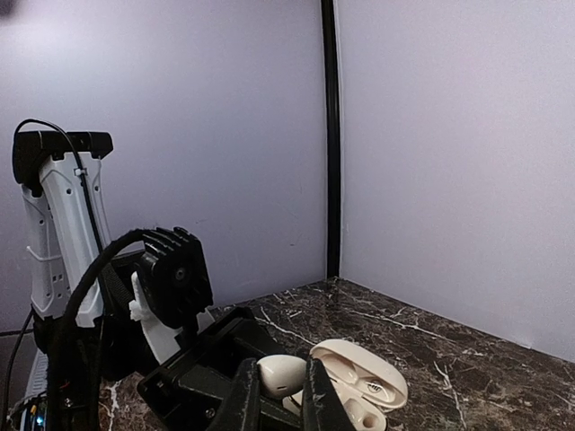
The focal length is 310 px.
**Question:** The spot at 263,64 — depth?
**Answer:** 77.6cm

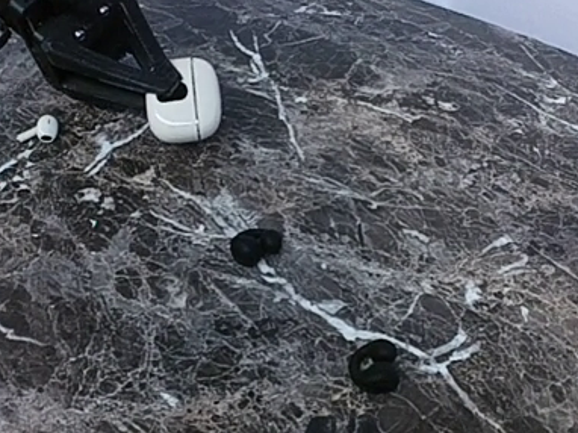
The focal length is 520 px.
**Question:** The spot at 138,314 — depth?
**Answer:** 24.6cm

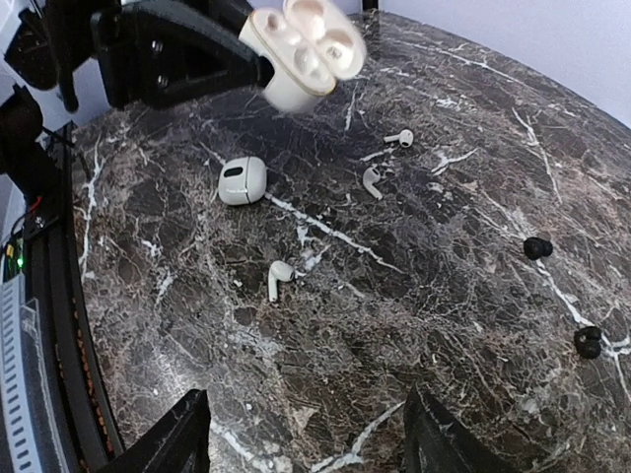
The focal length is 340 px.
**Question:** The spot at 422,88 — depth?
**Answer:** 40.3cm

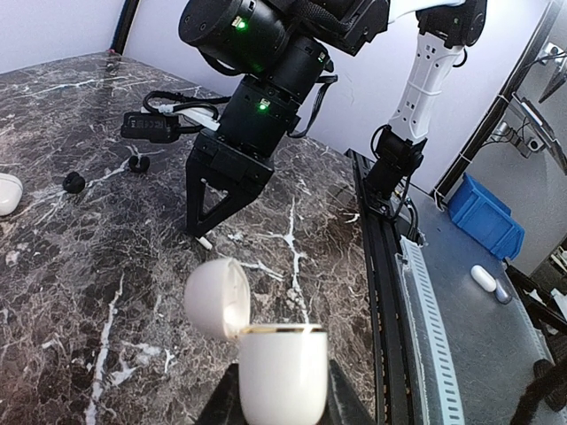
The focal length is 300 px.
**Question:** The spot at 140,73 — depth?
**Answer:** 59.6cm

